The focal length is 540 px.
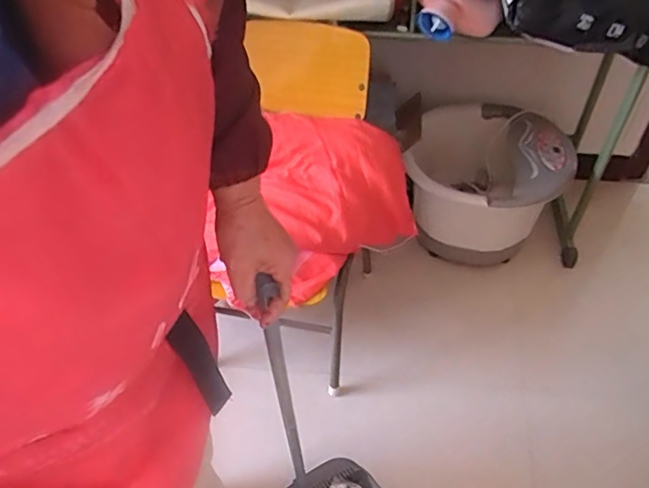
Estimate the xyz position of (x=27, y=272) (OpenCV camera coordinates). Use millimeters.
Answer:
(-91, 10, 174)

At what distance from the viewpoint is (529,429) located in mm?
1154

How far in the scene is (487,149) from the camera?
1465mm

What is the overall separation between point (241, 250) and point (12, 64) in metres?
0.364

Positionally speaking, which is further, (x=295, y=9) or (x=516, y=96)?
(x=516, y=96)

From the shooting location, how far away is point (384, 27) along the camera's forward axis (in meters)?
1.193

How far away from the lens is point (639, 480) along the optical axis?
1.390m

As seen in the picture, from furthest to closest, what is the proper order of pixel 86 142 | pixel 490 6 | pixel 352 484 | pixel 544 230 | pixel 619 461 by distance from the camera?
pixel 544 230
pixel 619 461
pixel 490 6
pixel 352 484
pixel 86 142

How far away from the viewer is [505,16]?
1097 mm

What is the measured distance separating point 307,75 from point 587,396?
1.225m

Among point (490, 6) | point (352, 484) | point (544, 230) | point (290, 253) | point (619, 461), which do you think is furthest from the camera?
point (544, 230)

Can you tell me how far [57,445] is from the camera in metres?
0.376

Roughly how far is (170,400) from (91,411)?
20.1 centimetres

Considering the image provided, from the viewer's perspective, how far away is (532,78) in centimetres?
158.6

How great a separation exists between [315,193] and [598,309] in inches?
43.74

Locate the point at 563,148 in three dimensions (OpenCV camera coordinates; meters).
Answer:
(0.600, -0.230, 1.380)

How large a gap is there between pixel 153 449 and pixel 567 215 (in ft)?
4.617

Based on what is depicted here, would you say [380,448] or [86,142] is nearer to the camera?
[86,142]

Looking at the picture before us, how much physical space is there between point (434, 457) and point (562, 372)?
2.342 feet

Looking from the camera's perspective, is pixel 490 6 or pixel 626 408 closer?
pixel 490 6

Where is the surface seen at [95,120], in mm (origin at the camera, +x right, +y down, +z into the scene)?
(-73, -38, 188)

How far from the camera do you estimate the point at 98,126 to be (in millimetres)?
189

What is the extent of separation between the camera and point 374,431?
118.8 cm
